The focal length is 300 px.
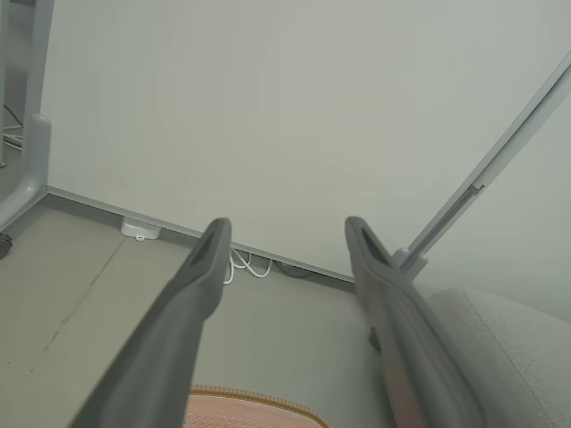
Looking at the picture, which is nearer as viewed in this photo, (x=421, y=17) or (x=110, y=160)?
(x=421, y=17)

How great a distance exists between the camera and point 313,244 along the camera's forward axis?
2.767 feet

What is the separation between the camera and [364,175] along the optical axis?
2.386 ft

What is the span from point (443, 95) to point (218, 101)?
1.610ft

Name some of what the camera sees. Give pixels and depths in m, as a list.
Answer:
- seat (517, 358): 0.462 m

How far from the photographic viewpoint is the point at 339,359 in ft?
2.501

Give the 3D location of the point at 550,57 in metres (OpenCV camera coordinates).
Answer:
(0.583, -0.346, 0.583)

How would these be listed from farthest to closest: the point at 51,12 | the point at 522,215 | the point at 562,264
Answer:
the point at 562,264
the point at 522,215
the point at 51,12

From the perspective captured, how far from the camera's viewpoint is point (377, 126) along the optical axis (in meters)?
0.659

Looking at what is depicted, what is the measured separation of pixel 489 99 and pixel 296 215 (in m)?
0.533

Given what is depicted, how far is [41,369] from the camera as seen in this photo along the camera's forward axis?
0.485 meters

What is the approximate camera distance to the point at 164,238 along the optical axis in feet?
2.735

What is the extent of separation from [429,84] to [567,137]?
0.419 m

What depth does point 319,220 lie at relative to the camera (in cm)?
79.7

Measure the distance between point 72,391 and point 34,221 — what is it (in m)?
0.420

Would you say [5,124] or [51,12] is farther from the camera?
[5,124]

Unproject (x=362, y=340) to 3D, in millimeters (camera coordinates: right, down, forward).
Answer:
(226, 366, 851)

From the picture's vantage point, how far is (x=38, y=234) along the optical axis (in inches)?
26.59
